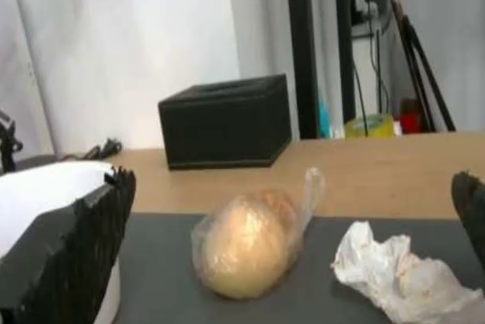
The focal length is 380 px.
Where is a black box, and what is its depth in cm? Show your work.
Location: (229, 123)
Edges: (162, 134), (289, 118)
Span in pixels = sqrt((289 - 162)**2 + (134 - 118)**2) = 128 px
Real span ~ 22.4 cm
Distance from the camera = focal length * real span / span in pixels = 380 * 22.4 / 128 = 66.5 cm
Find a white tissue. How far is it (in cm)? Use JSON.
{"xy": [419, 292], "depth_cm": 27.7}
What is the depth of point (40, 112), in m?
0.912
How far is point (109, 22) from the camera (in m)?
0.808
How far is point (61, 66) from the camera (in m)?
0.892
